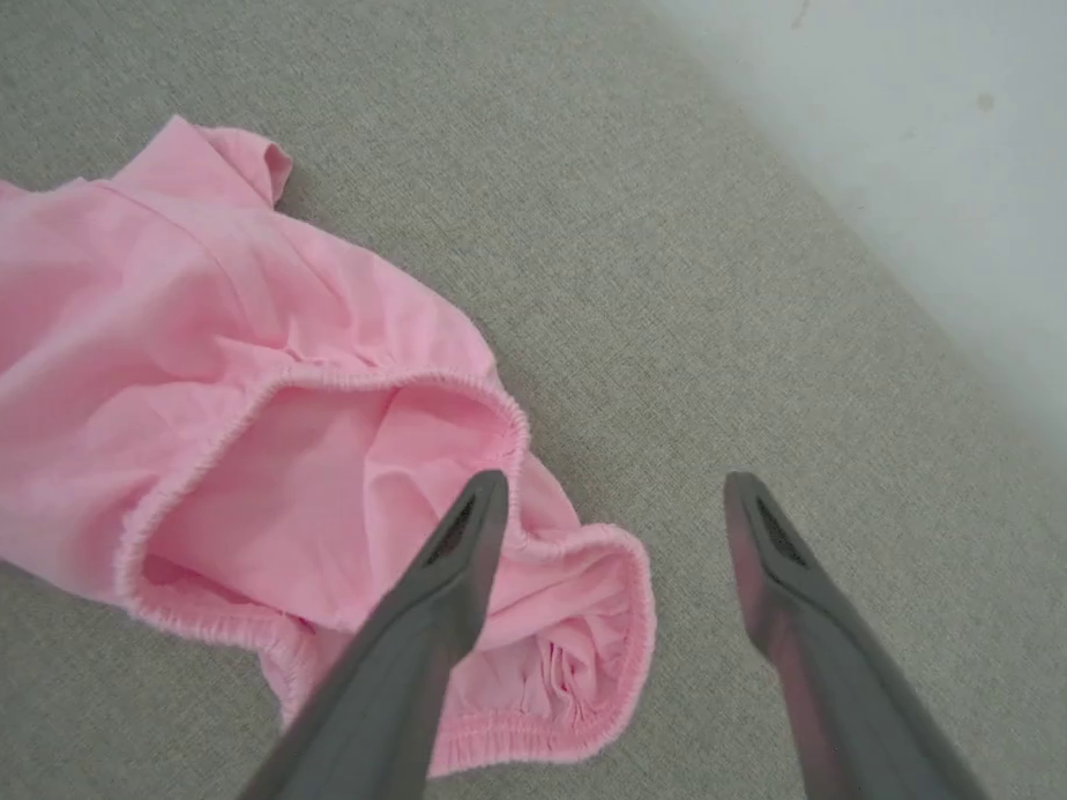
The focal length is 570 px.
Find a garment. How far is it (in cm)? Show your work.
Location: (171, 382)
Opposite edges: (182, 636), (347, 241)
Span in pixels = √((347 - 182)² + (636 - 241)²) = 428 px
True span ≈ 12.5 cm
Depth = focal length · true span / span in pixels = 570 · 12.5 / 428 = 16.6 cm
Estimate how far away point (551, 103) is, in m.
0.276
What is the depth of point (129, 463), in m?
0.151
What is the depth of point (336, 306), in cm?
18.1
